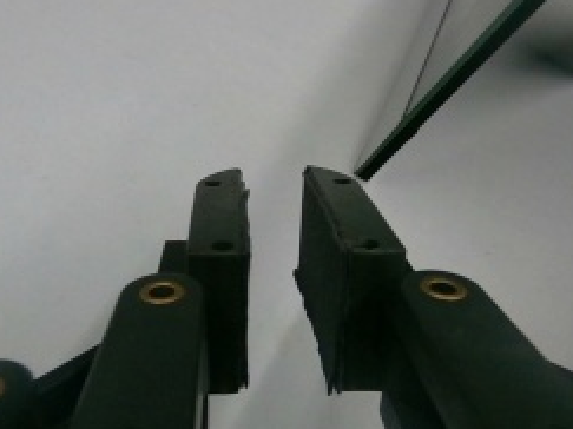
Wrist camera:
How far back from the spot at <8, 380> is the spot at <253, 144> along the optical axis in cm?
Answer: Around 12.0 centimeters
